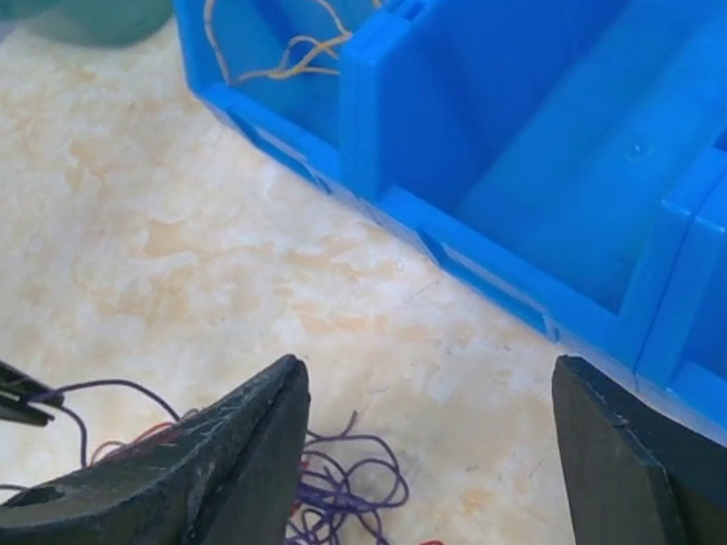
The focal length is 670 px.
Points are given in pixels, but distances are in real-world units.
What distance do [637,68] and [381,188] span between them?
0.541 ft

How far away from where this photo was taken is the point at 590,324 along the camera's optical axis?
24.4 cm

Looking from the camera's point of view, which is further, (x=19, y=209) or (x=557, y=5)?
(x=19, y=209)

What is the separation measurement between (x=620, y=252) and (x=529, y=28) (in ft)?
0.398

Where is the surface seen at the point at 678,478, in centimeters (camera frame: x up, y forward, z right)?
(-2.4, 7.4, 3.7)

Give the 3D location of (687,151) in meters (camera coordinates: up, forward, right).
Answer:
(0.061, 0.316, 0.163)

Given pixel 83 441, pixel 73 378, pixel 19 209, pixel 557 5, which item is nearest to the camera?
pixel 557 5

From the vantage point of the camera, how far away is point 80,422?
0.398 meters

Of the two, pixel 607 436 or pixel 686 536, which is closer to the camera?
pixel 686 536

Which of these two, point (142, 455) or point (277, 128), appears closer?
point (142, 455)

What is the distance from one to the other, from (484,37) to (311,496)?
0.231 meters

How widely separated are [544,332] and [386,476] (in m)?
0.100

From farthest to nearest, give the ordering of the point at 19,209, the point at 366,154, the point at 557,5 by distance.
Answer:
the point at 19,209 > the point at 557,5 > the point at 366,154

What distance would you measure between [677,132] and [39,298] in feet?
1.328

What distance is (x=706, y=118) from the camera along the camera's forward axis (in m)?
0.320

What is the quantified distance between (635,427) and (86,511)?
0.072 m

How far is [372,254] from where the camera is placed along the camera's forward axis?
1.214ft

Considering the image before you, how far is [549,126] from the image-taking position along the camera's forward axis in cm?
35.6

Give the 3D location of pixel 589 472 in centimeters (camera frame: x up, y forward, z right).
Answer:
(-3.3, 10.6, 3.8)

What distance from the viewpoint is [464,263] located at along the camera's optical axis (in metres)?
0.295

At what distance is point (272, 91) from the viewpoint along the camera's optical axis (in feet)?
1.369

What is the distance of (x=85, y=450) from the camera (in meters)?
0.389

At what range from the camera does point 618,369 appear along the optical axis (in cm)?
24.4
